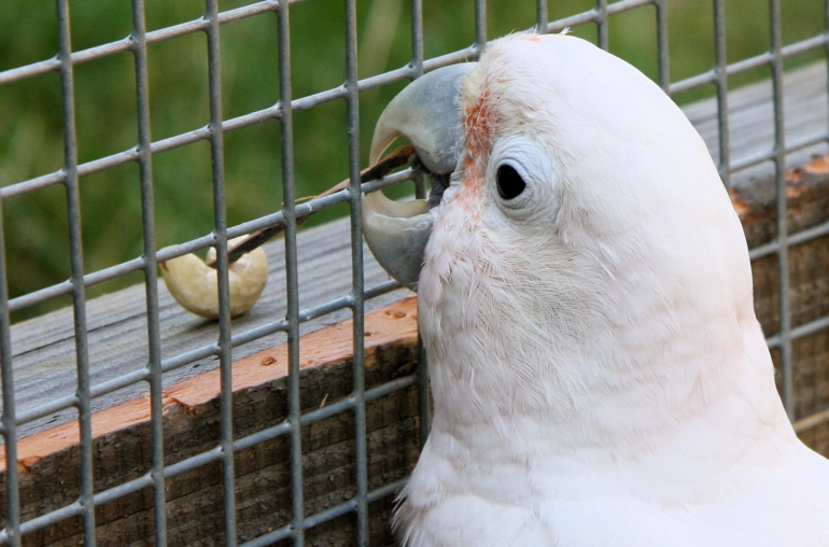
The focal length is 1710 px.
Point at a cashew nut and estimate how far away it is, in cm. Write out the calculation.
Position in the image: (206, 283)
Edges: (166, 284), (267, 279)
Size in the image = √((267 − 166)² + (284 − 279)²) = 101 px
True size ≈ 2.2 cm
Depth = focal length × true size / size in the image = 1710 × 2.2 / 101 = 37.2 cm
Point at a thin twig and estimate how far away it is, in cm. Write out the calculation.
Position in the image: (278, 229)
Edges: (211, 266), (413, 150)
Size in the image = √((413 − 211)² + (266 − 150)²) = 233 px
True size ≈ 4.9 cm
Depth = focal length × true size / size in the image = 1710 × 4.9 / 233 = 36.0 cm
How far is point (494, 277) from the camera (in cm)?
34.0
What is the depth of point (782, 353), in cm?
44.2
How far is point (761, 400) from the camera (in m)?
0.35
